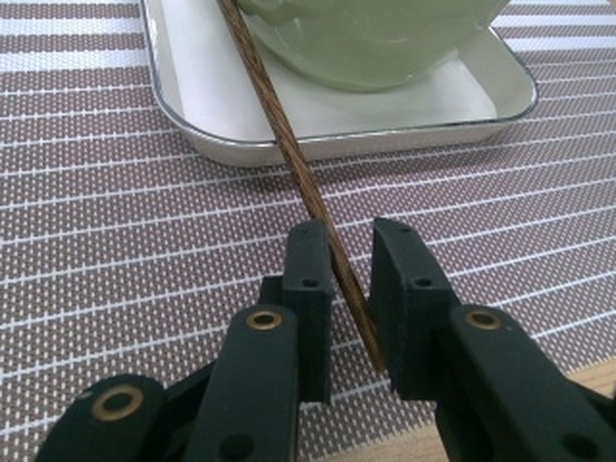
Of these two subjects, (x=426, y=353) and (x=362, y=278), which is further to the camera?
(x=362, y=278)

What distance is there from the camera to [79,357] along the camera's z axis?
4.13 inches

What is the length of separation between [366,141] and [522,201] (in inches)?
2.67

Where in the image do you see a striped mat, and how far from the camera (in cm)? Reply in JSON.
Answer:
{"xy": [43, 239], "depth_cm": 12.0}

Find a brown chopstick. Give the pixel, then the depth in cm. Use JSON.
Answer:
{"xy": [303, 174], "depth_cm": 12.1}

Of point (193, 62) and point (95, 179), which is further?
point (193, 62)

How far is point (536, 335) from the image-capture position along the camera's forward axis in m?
0.131

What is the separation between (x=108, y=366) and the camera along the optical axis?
4.12 inches

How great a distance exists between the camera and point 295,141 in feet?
0.406

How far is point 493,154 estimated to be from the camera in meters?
0.174

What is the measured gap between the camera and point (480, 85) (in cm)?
19.3

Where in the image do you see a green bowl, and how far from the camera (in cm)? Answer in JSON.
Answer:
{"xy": [360, 49], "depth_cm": 14.4}

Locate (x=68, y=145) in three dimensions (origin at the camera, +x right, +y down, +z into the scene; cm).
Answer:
(-8.0, -2.9, 13.9)

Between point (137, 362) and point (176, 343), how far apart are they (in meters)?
0.010

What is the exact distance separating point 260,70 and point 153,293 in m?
0.080

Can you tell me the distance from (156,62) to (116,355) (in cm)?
9.5

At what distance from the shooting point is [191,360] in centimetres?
10.9

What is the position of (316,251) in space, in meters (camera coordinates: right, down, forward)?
(0.002, 0.004, 0.088)

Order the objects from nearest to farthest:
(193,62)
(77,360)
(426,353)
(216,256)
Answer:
(426,353) → (77,360) → (216,256) → (193,62)

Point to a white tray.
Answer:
(187, 116)

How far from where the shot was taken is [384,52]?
145 mm
